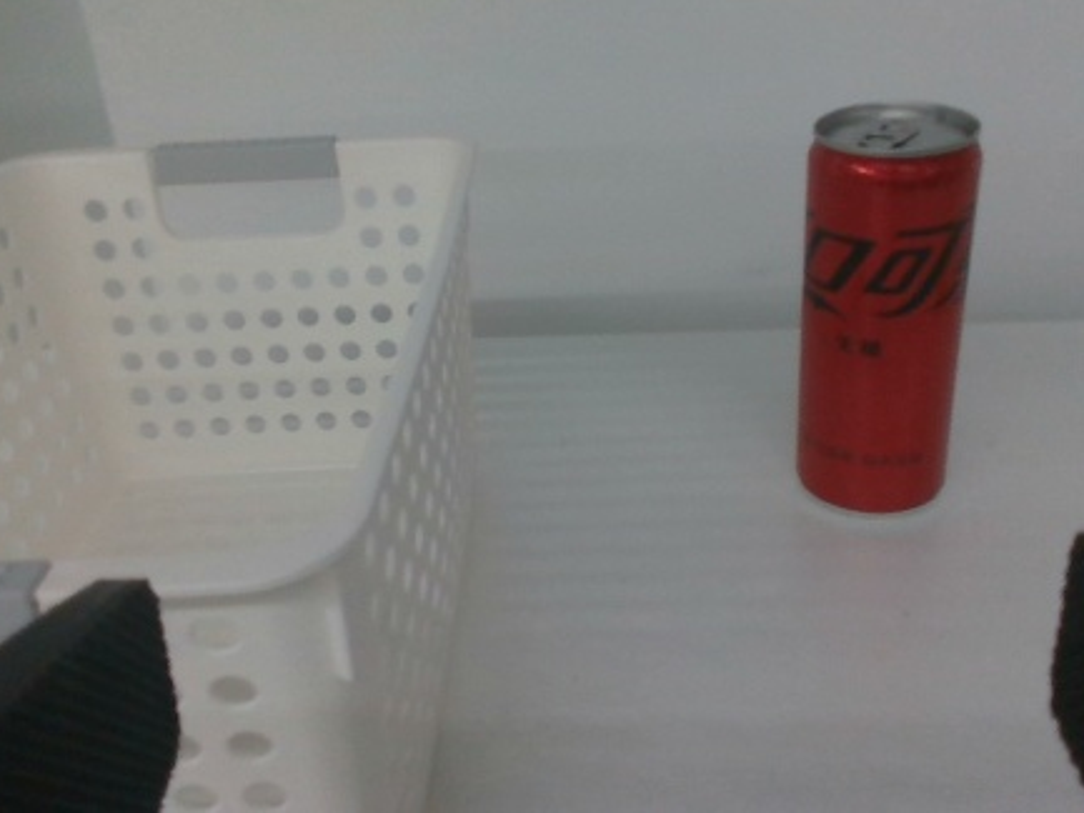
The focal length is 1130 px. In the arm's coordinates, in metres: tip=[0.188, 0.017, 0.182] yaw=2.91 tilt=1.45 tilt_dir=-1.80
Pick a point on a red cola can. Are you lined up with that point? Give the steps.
Red cola can: pixel (897, 158)
Going straight down, the gripper lands: below the picture
Gap right in the picture: about 0.102 m
Gap up in the picture: about 0.259 m
Picture right, in the arm's axes = (cos(yaw), sin(yaw)) = (cos(2.91), sin(2.91)) = (-0.973, 0.230)
Picture up, in the arm's axes = (-sin(yaw), cos(yaw)) = (-0.230, -0.973)
Move = gap right * picture right + gap up * picture up = 0.102 * (-0.973, 0.230) + 0.259 * (-0.230, -0.973) = (-0.159, -0.229) m
Goal = tip + move = (0.188, 0.017) + (-0.159, -0.229) = (0.029, -0.212) m
Distance to move = sqrt((-0.159)^2 + (-0.229)^2) = 0.279 m
Lined up (within 0.02 m)? 0.279 >= 0.02, so no
